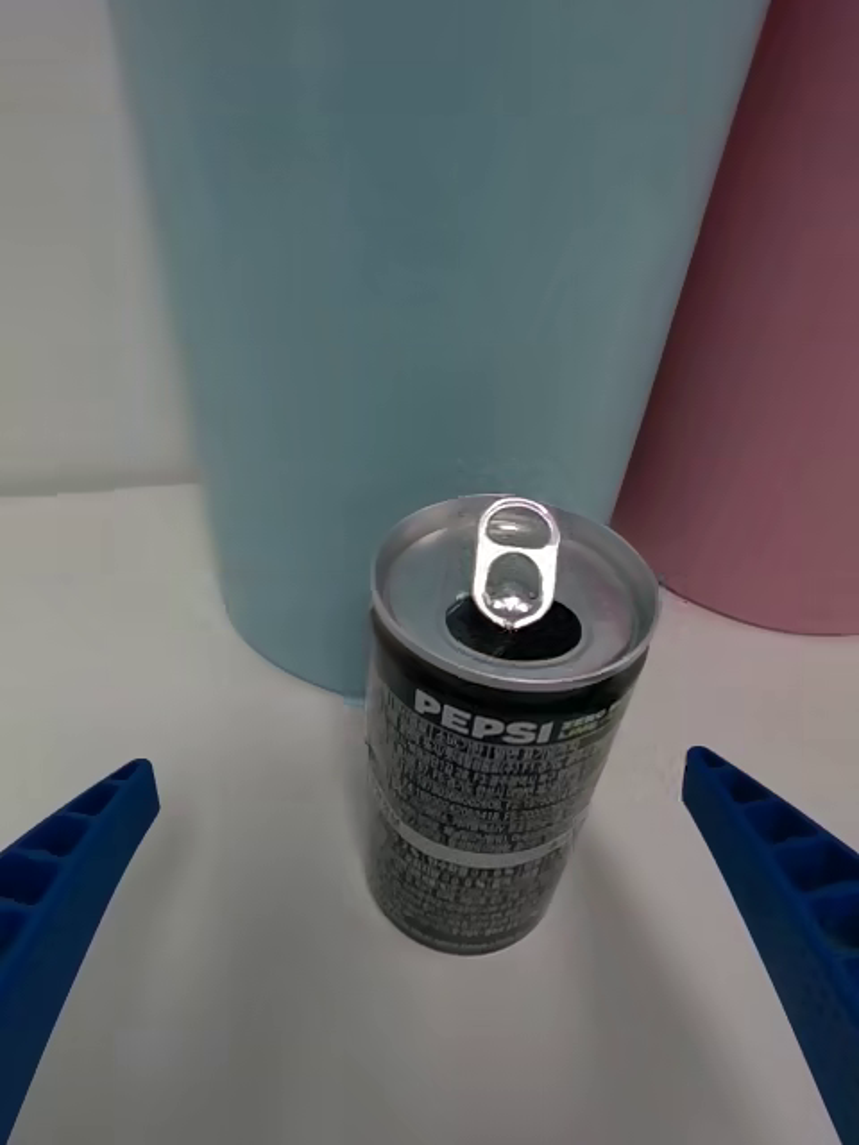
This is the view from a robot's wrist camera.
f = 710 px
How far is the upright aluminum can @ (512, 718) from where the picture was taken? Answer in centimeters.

11.4 cm

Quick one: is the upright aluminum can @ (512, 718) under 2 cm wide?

nope

